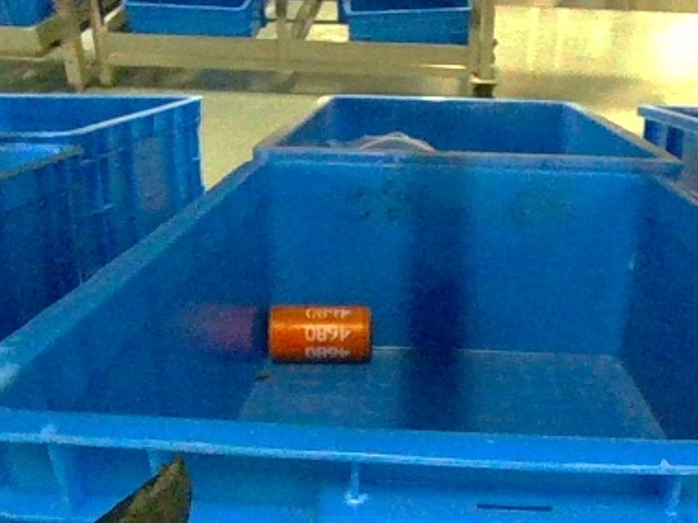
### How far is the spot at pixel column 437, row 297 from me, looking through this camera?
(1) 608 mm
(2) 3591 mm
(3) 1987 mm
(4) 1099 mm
1

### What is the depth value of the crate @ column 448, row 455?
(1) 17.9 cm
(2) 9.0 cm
1

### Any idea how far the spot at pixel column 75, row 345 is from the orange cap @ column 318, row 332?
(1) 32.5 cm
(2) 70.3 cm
1

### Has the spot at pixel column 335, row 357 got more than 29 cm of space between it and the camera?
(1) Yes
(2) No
1

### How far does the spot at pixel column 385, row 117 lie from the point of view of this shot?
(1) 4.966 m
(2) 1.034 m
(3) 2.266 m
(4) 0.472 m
2

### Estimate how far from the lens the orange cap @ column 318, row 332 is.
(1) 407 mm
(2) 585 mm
2

